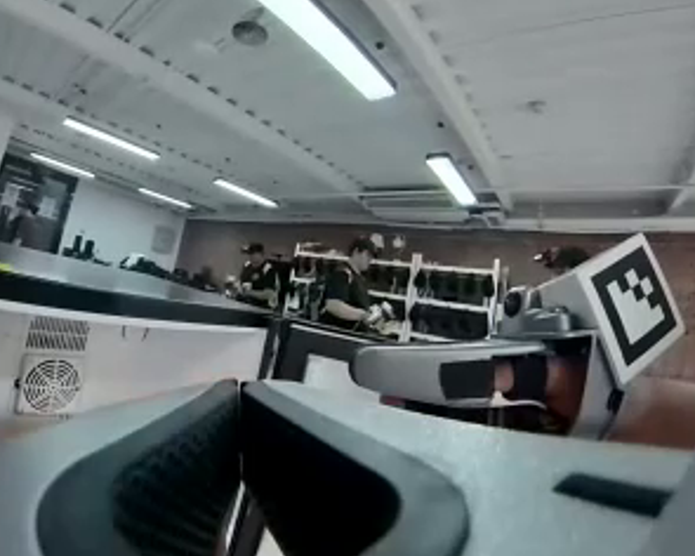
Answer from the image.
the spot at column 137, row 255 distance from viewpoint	3.9 m
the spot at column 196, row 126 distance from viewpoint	3.3 m
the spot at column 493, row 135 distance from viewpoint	3.1 m
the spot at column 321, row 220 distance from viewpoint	4.8 m
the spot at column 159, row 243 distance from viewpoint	4.1 m
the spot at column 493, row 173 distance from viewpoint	3.6 m
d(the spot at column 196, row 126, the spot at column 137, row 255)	1.8 m
